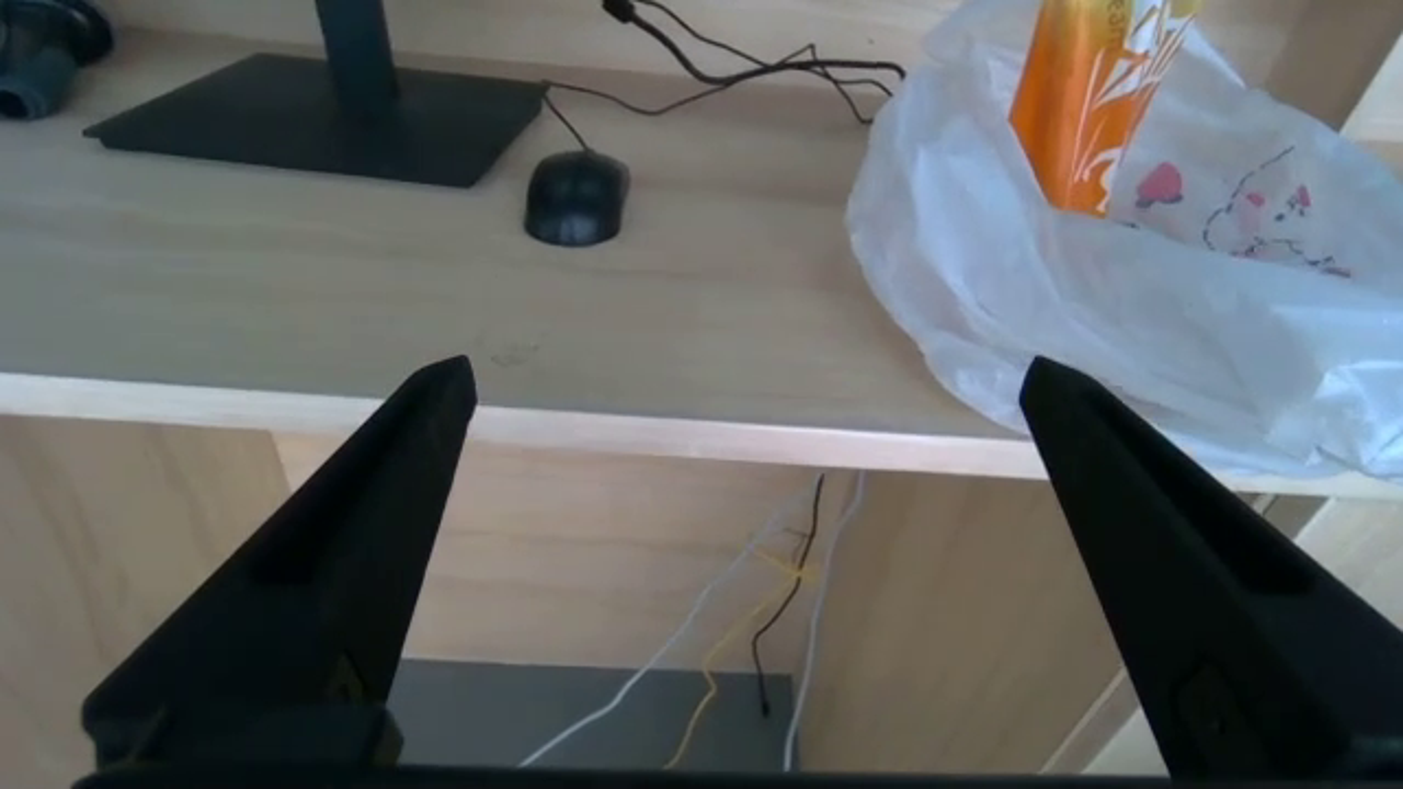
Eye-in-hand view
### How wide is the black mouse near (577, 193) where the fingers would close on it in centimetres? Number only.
4.9

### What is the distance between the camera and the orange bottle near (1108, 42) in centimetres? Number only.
31.0

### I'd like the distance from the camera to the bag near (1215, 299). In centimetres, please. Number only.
19.1

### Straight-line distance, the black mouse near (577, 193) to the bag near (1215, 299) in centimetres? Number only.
27.7

